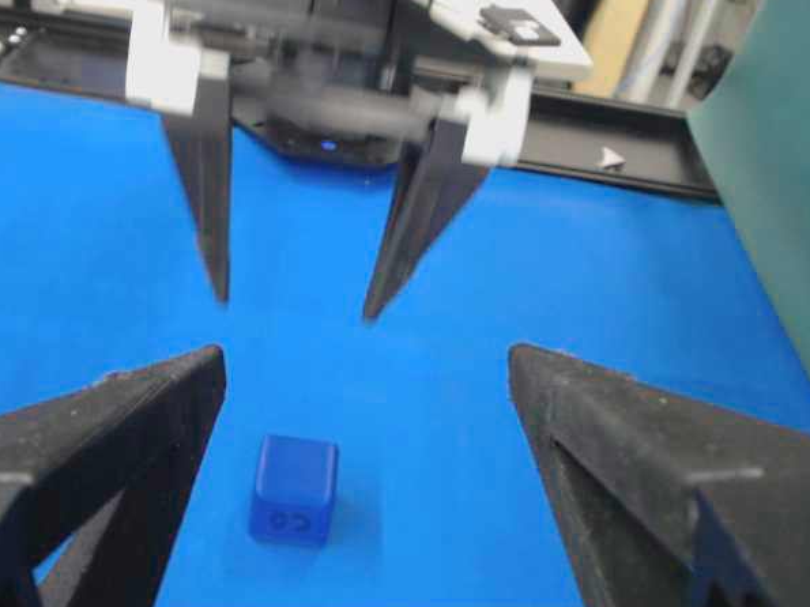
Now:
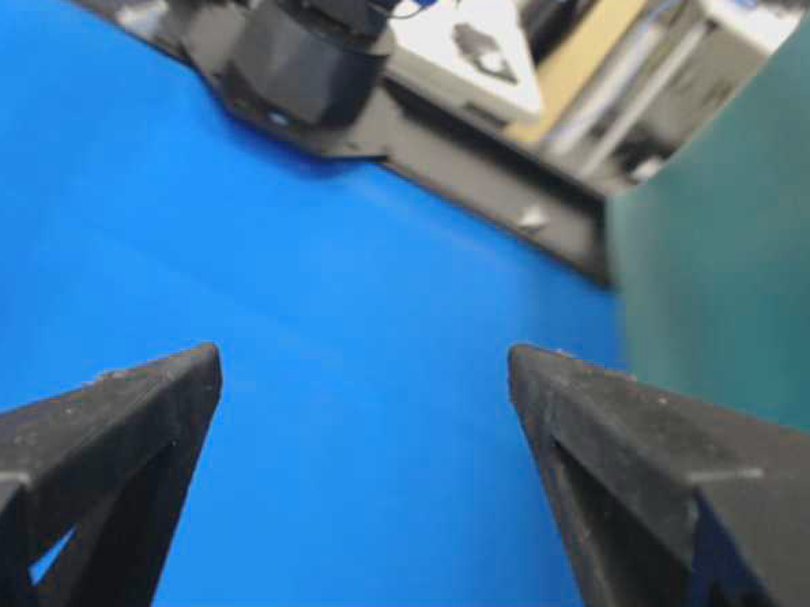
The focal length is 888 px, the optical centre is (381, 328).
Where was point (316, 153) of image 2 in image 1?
[374, 164]
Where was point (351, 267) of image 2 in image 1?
[439, 259]
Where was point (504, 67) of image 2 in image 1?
[541, 33]
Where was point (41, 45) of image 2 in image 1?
[95, 152]
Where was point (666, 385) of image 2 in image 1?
[801, 275]
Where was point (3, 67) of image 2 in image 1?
[66, 181]
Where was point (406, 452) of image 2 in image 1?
hidden
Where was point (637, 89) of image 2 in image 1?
[695, 13]
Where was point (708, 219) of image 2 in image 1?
[792, 96]
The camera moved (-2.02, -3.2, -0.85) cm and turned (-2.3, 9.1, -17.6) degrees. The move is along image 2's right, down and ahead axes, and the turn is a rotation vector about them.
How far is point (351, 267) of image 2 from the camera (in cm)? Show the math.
Match in image 1: (439, 259)
Lens distortion: small
Corrected for the turn = (439, 259) rotated by (2.3, -9.1, 17.6) degrees = (324, 223)
Disparity in y = 223 - 267 = -44 px
Pixels from centre = 223 - 328 = -105 px
Depth = (focal length * move down - pixels from centre * move ahead) / disparity = (888 * (-3.2) - (-105) * (-0.85)) / (-44) = (-2841.6 - 89.25) / (-44) = -2930.85 / (-44) = 66.6 cm
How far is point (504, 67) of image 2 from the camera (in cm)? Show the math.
Match in image 1: (541, 33)
Lens distortion: small
Corrected for the turn = (541, 33) rotated by (2.3, -9.1, 17.6) degrees = (487, 41)
Disparity in y = 41 - 67 = -26 px
Pixels from centre = 41 - 328 = -287 px
Depth = (focal length * move down - pixels from centre * move ahead) / disparity = (888 * (-3.2) - (-287) * (-0.85)) / (-26) = (-2841.6 - 243.95) / (-26) = -3085.55 / (-26) = 118.7 cm
